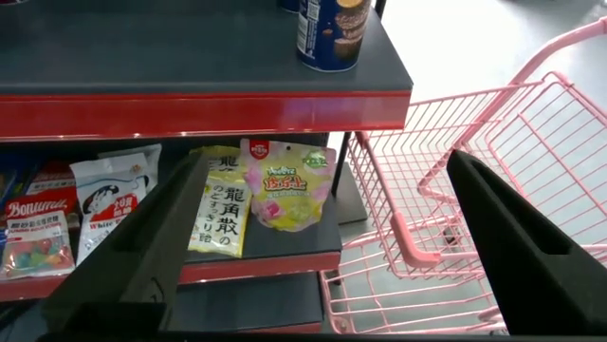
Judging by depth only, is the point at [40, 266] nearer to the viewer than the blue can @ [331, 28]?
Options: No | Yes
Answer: No
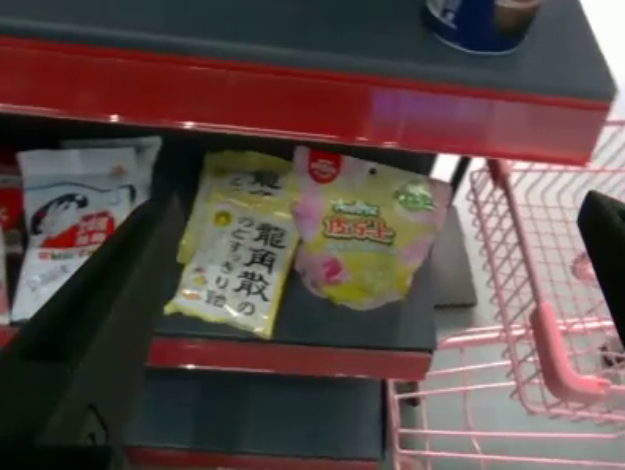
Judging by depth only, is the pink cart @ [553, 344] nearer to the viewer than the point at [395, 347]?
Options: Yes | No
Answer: Yes
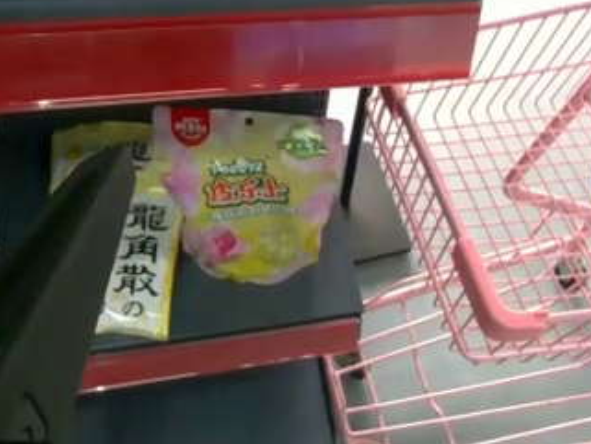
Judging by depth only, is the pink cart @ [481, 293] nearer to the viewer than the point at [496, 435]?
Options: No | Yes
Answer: Yes
